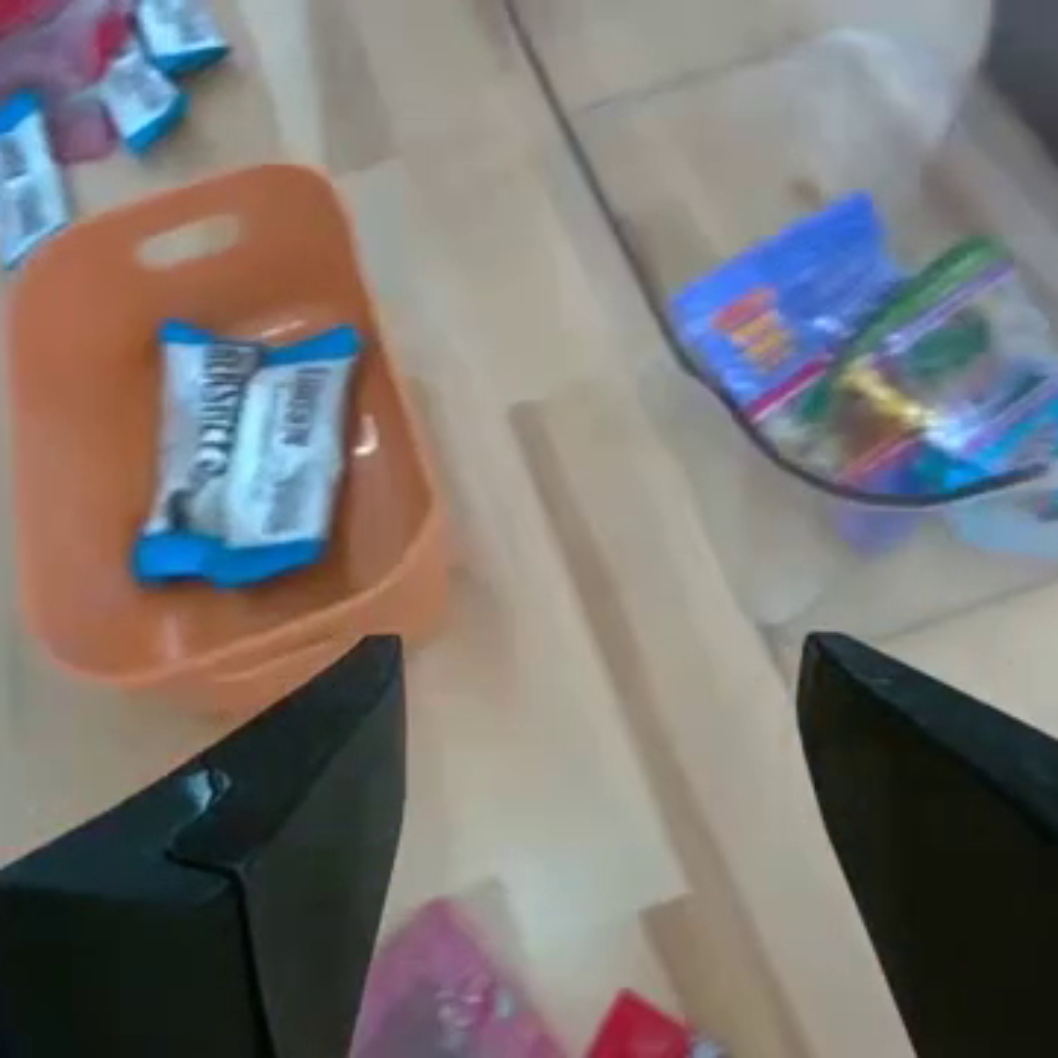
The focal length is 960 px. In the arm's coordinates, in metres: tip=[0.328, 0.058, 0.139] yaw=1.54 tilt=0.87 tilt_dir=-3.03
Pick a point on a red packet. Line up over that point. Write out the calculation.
Red packet: pixel (442, 1003)
Where the gripper would land: (684, 882)
Error right in the picture ≈ -0.059 m
Error up in the picture ≈ -0.027 m
Picture right, in the arm's axes = (cos(yaw), sin(yaw)) = (cos(1.54), sin(1.54)) = (0.031, 1.000)
Picture up, in the arm's axes = (-sin(yaw), cos(yaw)) = (-1.000, 0.031)
Move = error right × picture right + error up × picture up = -0.059 × (0.031, 1.000) + (-0.027) × (-1.000, 0.031) = (0.025, -0.060) m
New position = tip + move = (0.328, 0.058) + (0.025, -0.060) = (0.353, -0.002) m
Distance to move = √(0.025² + (-0.060)²) = 0.065 m
Already lined up (within 0.02 m)? 0.065 ≥ 0.02, so no
